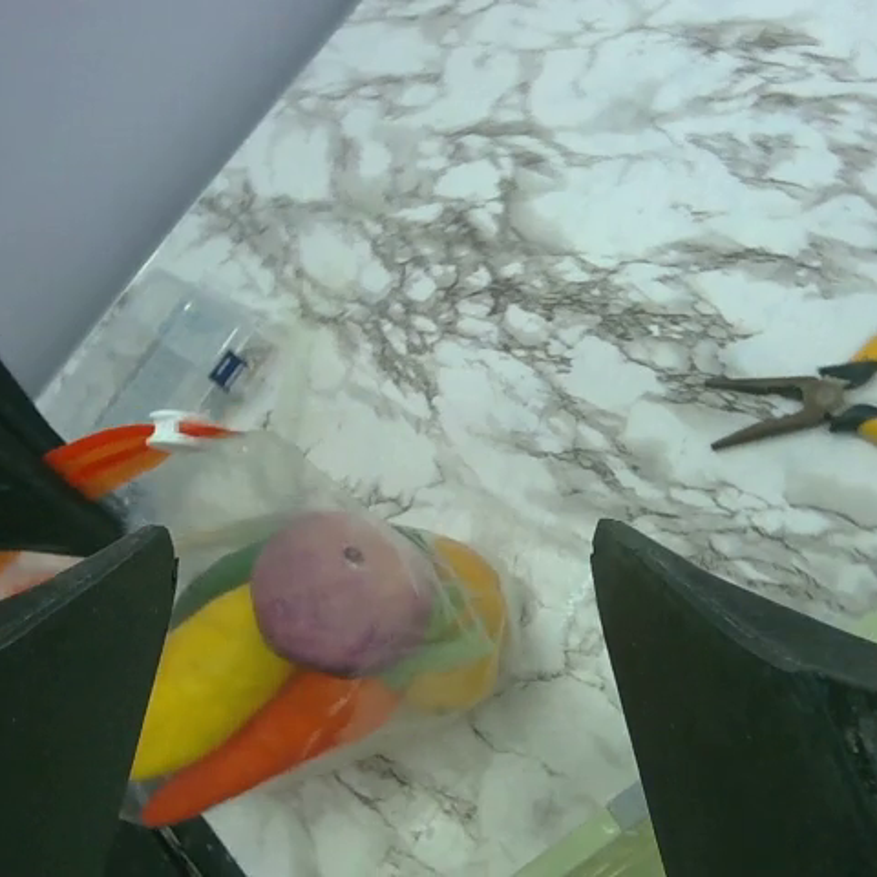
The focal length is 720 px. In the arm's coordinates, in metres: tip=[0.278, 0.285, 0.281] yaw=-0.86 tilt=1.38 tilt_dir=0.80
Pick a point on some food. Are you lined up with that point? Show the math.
Food: at (342, 589)
Where the gripper would land if lowered vertically: (610, 703)
Offset right in the picture ≈ -0.074 m
Offset up in the picture ≈ 0.029 m
Picture right, in the arm's axes = (cos(yaw), sin(yaw)) = (cos(-0.86), sin(-0.86)) = (0.652, -0.758)
Picture up, in the arm's axes = (-sin(yaw), cos(yaw)) = (0.758, 0.652)
Move = offset right × picture right + offset up × picture up = -0.074 × (0.652, -0.758) + 0.029 × (0.758, 0.652) = (-0.026, 0.075) m
Target = tip + move = (0.278, 0.285) + (-0.026, 0.075) = (0.252, 0.360) m
Distance to move = √((-0.026)² + 0.075²) = 0.079 m
Lined up (within 0.02 m)? 0.079 ≥ 0.02, so no
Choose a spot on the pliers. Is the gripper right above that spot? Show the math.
Pliers: at (821, 393)
Where the gripper would land if lowered vertically: (610, 703)
Offset right in the picture ≈ 0.131 m
Offset up in the picture ≈ 0.142 m
Picture right, in the arm's axes = (cos(yaw), sin(yaw)) = (cos(-0.86), sin(-0.86)) = (0.652, -0.758)
Picture up, in the arm's axes = (-sin(yaw), cos(yaw)) = (0.758, 0.652)
Move = offset right × picture right + offset up × picture up = 0.131 × (0.652, -0.758) + 0.142 × (0.758, 0.652) = (0.193, -0.007) m
Target = tip + move = (0.278, 0.285) + (0.193, -0.007) = (0.471, 0.278) m
Distance to move = √(0.193² + (-0.007)²) = 0.193 m
Lined up (within 0.02 m)? 0.193 ≥ 0.02, so no
